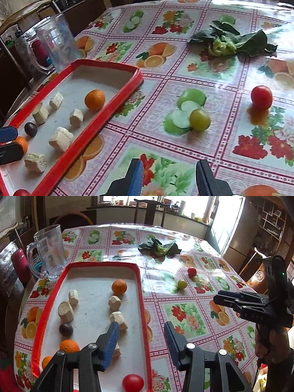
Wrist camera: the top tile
Please work out how wide the green fruit near x=199, y=119 is. [cm] Roughly is fine. Return JSON. Answer: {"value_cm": 3}
